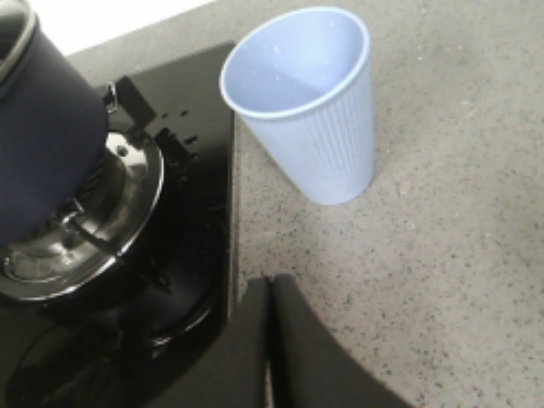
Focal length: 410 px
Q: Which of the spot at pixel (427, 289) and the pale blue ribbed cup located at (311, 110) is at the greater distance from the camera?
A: It's the spot at pixel (427, 289).
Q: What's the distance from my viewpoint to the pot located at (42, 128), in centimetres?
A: Somewhere near 25.2 centimeters.
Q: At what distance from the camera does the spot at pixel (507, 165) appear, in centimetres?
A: I'd estimate 26.4 centimeters.
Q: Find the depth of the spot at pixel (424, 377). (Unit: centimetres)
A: The spot at pixel (424, 377) sits about 21.3 centimeters away.
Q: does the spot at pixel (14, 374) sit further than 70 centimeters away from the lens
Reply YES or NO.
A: NO
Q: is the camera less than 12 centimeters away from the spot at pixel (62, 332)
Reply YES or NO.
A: NO
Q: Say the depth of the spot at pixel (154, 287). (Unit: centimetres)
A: Looks like 29.6 centimeters.
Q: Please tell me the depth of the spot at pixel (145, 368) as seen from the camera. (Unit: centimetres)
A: It's 26.3 centimeters away.
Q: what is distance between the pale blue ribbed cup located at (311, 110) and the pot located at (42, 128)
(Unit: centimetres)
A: Roughly 16.5 centimeters in a straight line.
